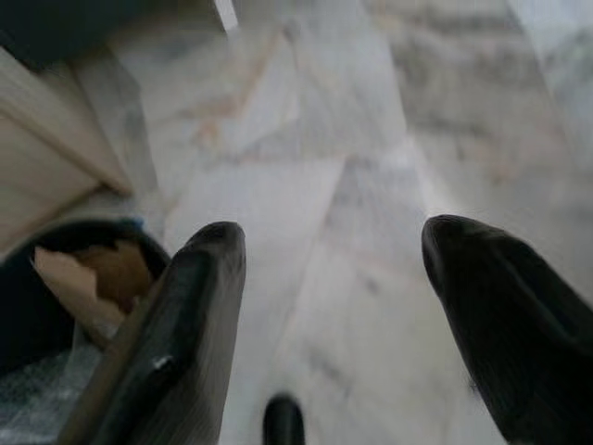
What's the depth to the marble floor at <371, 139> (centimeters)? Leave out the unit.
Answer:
81.6
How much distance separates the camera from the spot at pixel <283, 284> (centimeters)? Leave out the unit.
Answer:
72.6
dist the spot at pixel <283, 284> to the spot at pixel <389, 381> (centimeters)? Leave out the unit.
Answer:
25.6
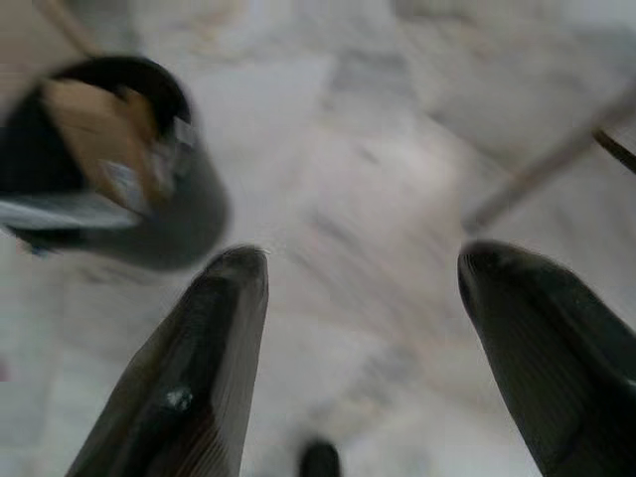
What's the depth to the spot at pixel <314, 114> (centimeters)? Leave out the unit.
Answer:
82.7
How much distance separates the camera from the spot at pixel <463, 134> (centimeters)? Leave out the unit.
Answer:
80.2
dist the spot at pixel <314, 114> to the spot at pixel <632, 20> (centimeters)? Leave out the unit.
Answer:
67.5
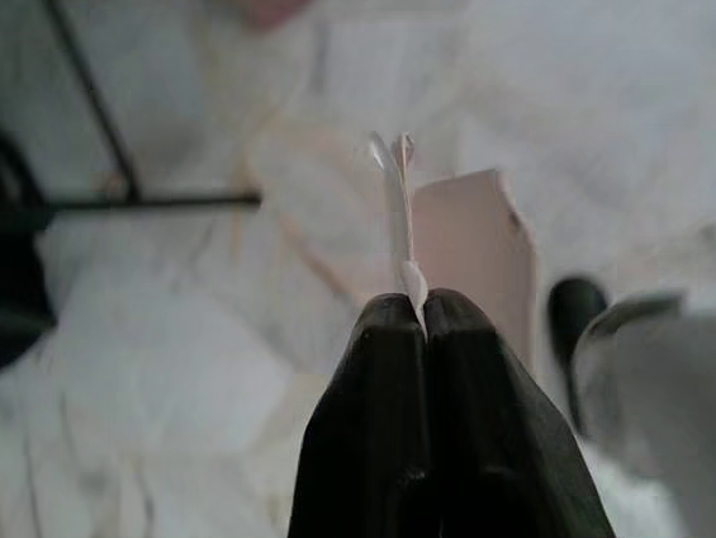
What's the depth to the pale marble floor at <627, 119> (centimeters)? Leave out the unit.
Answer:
58.4
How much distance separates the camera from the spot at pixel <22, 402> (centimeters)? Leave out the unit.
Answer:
93.6
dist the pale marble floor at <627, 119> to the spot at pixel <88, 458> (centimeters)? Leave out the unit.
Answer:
96.8
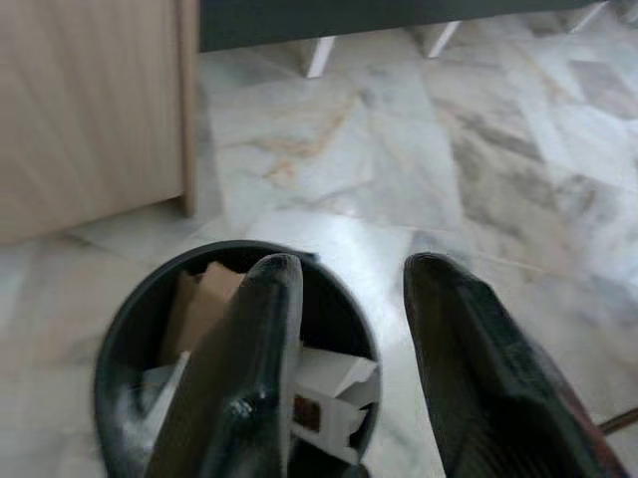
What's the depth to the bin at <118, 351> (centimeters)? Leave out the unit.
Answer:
39.8
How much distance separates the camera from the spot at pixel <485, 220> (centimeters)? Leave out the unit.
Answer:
95.7
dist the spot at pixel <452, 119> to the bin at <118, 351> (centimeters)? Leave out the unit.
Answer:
95.7
